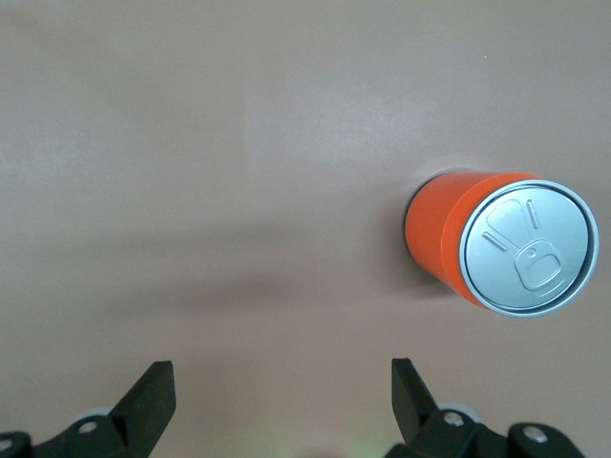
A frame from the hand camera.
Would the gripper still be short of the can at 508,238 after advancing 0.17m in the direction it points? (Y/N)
Y

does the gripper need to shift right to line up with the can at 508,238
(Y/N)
Y

